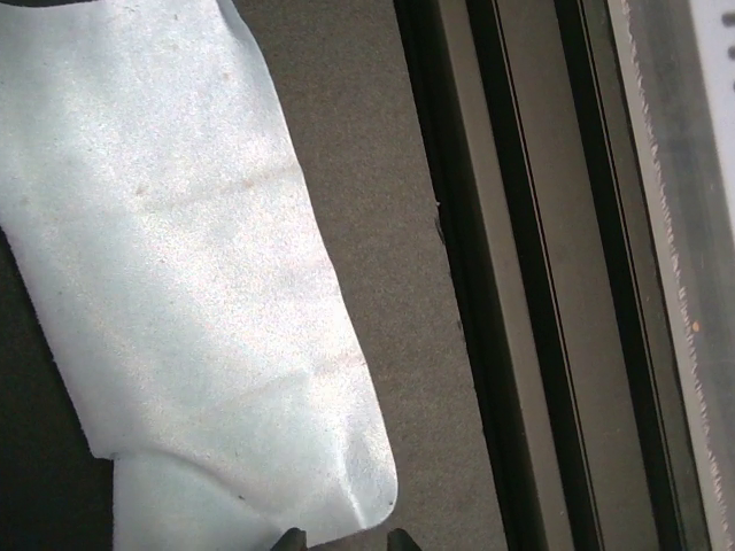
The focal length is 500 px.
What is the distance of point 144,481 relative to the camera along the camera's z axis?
0.107 m

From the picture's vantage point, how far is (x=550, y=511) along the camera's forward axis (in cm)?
14.6

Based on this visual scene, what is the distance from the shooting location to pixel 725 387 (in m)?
0.162

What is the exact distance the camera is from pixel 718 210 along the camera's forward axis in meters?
0.163

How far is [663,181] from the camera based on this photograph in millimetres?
157

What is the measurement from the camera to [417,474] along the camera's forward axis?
134 mm

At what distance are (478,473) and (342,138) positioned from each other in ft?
0.323

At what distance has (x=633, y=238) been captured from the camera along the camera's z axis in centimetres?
15.7

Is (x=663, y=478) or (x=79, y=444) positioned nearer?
(x=79, y=444)

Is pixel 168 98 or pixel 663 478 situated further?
pixel 663 478

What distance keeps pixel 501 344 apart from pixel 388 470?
47 mm

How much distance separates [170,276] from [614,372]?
5.13 inches

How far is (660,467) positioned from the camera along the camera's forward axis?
0.158 metres

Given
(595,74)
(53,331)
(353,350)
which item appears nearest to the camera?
(53,331)

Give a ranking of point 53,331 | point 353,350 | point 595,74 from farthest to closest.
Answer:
point 595,74 > point 353,350 > point 53,331

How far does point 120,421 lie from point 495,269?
0.103 meters

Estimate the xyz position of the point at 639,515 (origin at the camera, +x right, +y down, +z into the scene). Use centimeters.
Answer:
(8.3, 7.4, 15.5)

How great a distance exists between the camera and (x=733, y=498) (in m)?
0.162

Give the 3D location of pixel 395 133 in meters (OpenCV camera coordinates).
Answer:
(0.007, -0.038, 0.135)

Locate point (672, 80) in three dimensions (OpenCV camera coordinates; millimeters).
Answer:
(95, -61, 159)

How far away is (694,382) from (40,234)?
18.7 cm

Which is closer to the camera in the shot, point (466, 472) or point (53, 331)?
point (53, 331)

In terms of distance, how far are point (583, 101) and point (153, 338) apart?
139 millimetres
